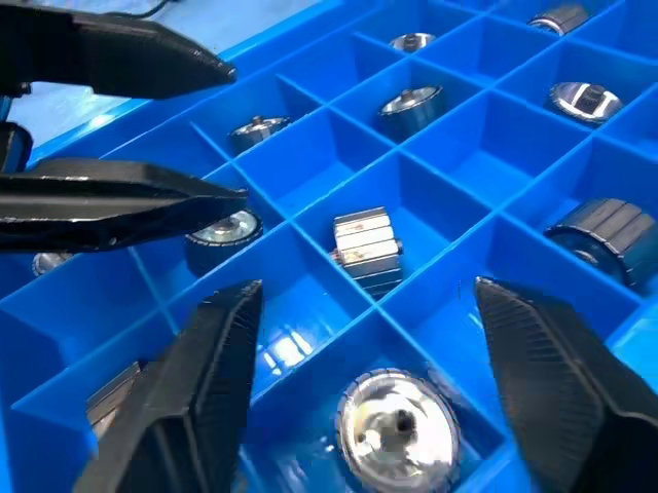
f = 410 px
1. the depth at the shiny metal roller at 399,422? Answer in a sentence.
From the viewpoint of this photo, the shiny metal roller at 399,422 is 0.113 meters away.
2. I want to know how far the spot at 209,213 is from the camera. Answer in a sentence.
The spot at 209,213 is at a depth of 0.124 meters.
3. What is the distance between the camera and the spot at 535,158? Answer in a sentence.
The estimated depth of the spot at 535,158 from the camera is 0.181 meters.
